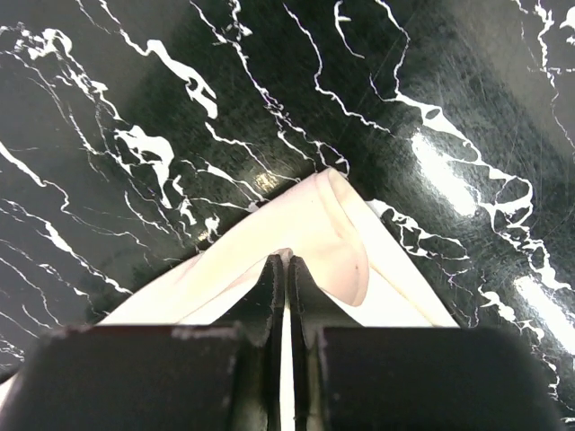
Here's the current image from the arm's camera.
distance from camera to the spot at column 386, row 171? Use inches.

It's 7.7 in away.

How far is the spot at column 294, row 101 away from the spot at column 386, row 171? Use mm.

64 mm

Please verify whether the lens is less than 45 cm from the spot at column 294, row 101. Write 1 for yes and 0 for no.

1

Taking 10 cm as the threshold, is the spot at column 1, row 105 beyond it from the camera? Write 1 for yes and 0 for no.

1

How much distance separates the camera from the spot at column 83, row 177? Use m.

Somewhere near 0.242 m.

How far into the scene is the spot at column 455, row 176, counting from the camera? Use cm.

It's roughly 19.0 cm from the lens.

